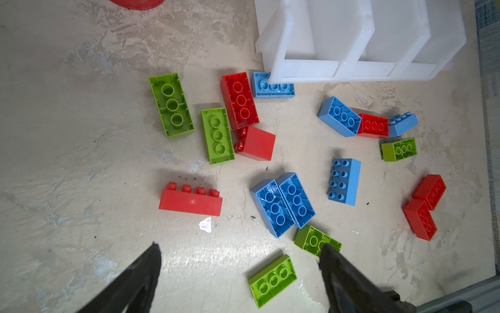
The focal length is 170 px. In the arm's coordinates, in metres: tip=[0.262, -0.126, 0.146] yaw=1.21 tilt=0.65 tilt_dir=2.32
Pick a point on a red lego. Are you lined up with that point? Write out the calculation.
Red lego: pixel (191, 201)
Going straight down, the gripper lands at: (208, 211)
Error right in the picture ≈ -0.019 m
Error up in the picture ≈ 0.011 m
Picture right, in the arm's axes = (cos(yaw), sin(yaw)) = (cos(1.21), sin(1.21)) = (0.353, 0.936)
Picture up, in the arm's axes = (-sin(yaw), cos(yaw)) = (-0.936, 0.353)
Move = error right × picture right + error up × picture up = -0.019 × (0.353, 0.936) + 0.011 × (-0.936, 0.353) = (-0.017, -0.014) m
Goal = tip + move = (0.262, -0.126) + (-0.017, -0.014) = (0.245, -0.140) m
Distance to move = √((-0.017)² + (-0.014)²) = 0.022 m
Lined up (within 0.02 m)? 0.022 ≥ 0.02, so no
